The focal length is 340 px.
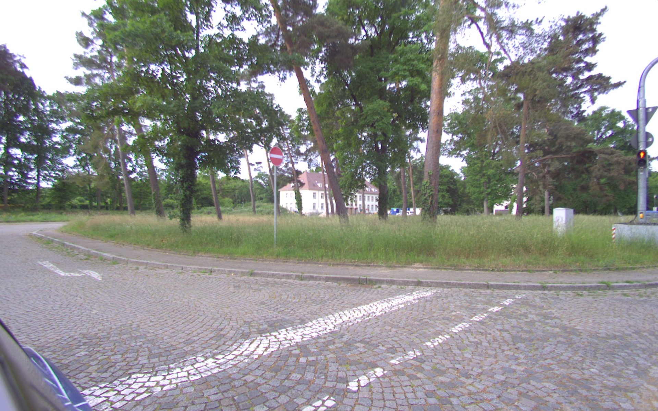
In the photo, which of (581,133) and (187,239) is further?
(581,133)

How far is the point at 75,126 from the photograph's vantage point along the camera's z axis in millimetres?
77560

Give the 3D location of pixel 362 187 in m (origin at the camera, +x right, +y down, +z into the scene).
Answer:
(2.38, -1.03, 21.13)

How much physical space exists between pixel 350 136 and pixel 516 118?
927cm

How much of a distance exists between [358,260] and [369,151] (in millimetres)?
11991

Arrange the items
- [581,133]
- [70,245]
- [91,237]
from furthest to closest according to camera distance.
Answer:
[581,133] > [91,237] > [70,245]

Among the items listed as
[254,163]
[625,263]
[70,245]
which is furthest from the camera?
[254,163]

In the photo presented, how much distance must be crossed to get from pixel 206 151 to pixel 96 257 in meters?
5.28

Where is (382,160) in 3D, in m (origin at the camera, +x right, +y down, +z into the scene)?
(3.42, -2.46, 19.89)

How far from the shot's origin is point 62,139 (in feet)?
262

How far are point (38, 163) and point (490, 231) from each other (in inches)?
3384

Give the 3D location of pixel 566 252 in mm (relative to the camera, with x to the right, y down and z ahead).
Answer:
(6448, 1241, 9085)

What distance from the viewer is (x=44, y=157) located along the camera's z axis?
6913cm

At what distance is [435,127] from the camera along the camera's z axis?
1326cm

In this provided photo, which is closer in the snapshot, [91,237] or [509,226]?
[509,226]

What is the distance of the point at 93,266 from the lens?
9548mm

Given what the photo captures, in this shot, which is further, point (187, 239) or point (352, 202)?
point (352, 202)

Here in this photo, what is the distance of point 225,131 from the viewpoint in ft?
48.8

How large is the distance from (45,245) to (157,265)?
10751 mm

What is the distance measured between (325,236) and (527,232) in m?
5.63

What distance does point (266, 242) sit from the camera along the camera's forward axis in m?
10.9

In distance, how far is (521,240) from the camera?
31.3ft

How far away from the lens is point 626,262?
9.11m
